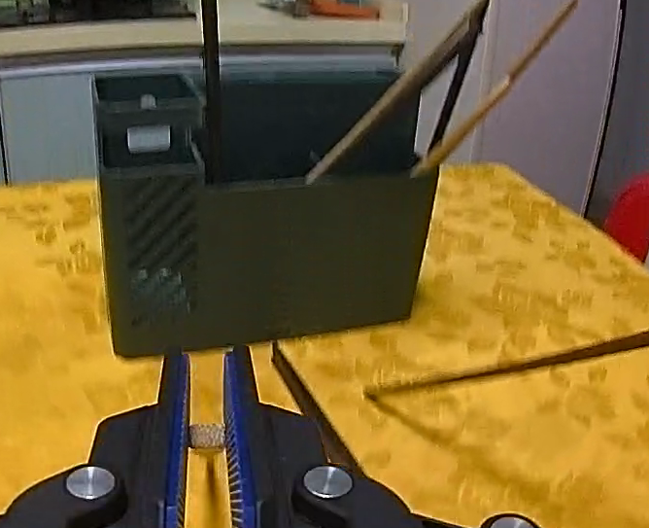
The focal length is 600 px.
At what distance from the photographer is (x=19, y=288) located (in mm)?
408

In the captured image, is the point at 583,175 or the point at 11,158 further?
the point at 583,175

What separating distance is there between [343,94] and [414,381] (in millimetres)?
185

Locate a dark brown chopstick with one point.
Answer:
(569, 355)

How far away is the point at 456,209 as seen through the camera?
2.014 feet

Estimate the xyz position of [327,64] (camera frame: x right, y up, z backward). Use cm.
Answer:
(1.5, 36.8, -107.8)

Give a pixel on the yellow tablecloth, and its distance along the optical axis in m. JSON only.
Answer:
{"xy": [540, 452], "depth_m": 0.326}

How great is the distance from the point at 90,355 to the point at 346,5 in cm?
96.0

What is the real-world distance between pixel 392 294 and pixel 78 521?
1.155 ft

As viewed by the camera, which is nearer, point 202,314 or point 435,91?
point 202,314

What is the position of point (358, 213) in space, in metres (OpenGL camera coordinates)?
(0.021, 0.030, -0.364)

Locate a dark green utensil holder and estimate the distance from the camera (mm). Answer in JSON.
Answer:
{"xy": [268, 248], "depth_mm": 353}

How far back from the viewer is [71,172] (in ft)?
3.254

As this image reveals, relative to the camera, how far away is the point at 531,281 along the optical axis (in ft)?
1.629

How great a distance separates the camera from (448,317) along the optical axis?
1.439 feet

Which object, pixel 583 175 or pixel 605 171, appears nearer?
pixel 583 175

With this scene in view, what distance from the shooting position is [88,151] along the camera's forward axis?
0.984 m

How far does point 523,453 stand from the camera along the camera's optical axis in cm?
32.4

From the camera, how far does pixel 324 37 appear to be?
1.043 metres

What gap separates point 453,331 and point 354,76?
18.9cm
